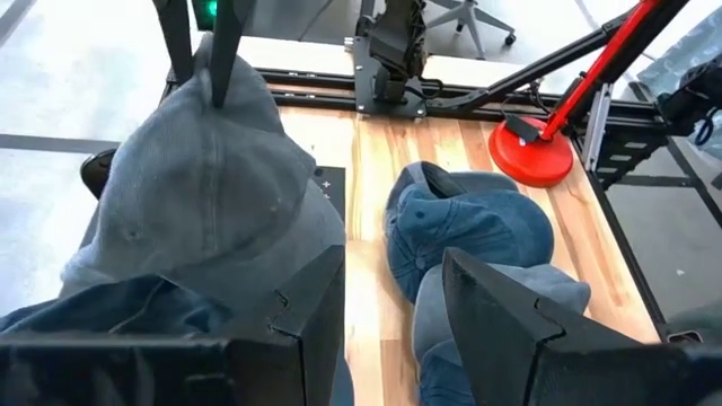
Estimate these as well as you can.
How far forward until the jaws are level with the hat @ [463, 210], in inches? About 13.7 in
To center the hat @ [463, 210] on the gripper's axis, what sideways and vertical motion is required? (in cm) Right by 11.8 cm and down by 11.2 cm
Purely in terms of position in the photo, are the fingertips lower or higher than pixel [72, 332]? Higher
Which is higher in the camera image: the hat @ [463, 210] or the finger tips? The hat @ [463, 210]
